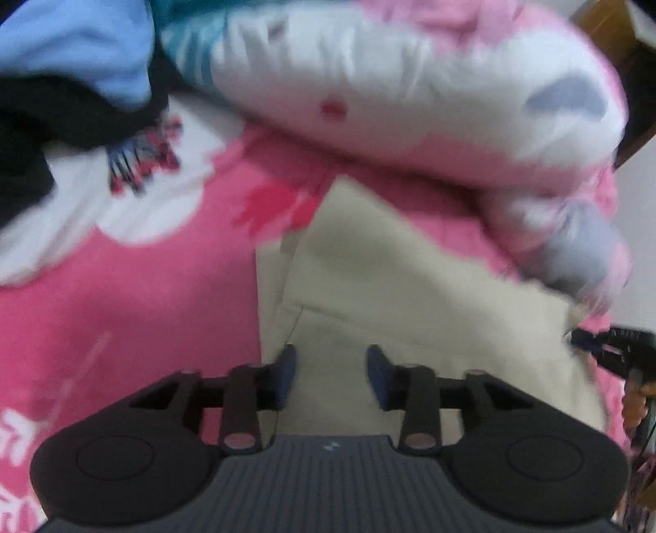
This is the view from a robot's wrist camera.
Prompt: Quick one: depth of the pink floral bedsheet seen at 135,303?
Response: 15.9 cm.

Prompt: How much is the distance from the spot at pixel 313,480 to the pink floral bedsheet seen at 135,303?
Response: 16.1 cm.

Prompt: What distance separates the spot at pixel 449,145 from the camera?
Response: 23.8 cm.

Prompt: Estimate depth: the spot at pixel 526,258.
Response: 35.5 cm.

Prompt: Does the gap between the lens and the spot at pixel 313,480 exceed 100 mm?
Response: No.

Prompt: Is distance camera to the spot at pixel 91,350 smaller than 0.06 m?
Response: No.

